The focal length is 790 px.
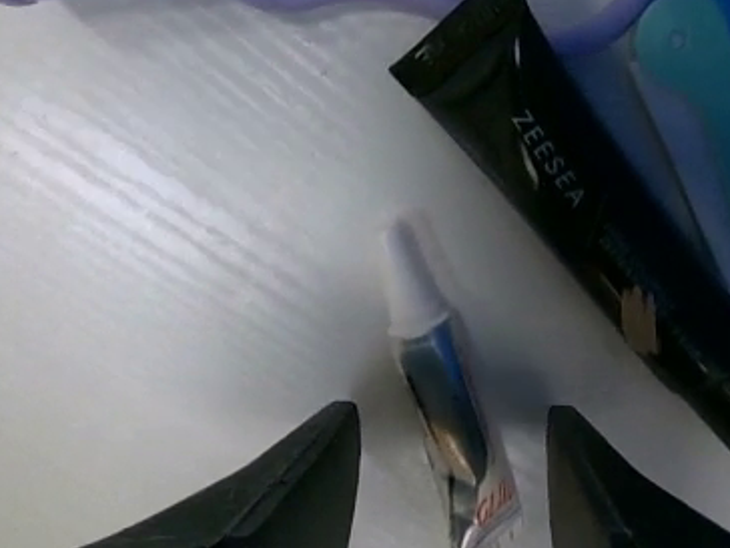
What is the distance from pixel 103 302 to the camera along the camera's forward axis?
153 mm

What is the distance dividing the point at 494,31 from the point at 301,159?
4.0 cm

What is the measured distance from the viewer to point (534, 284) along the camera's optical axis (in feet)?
0.460

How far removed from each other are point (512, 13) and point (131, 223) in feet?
0.249

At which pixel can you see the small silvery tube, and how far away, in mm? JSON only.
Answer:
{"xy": [446, 392], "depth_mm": 145}

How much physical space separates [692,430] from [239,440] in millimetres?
89

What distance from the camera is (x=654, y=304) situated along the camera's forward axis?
122mm

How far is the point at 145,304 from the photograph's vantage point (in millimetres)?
152

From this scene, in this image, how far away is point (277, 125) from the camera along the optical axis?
138 mm

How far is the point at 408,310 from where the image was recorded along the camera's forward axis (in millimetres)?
145

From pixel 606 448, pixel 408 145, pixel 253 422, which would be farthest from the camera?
pixel 253 422

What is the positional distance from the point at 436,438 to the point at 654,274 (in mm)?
53

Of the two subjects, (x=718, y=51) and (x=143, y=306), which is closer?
(x=718, y=51)

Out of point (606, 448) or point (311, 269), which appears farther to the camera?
point (311, 269)

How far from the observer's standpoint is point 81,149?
0.474 ft

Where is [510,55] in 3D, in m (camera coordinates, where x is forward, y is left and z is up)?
(0.118, -0.022, 0.033)

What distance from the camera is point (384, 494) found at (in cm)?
15.8

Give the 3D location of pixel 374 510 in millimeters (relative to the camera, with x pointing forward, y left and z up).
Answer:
(160, -2, -48)
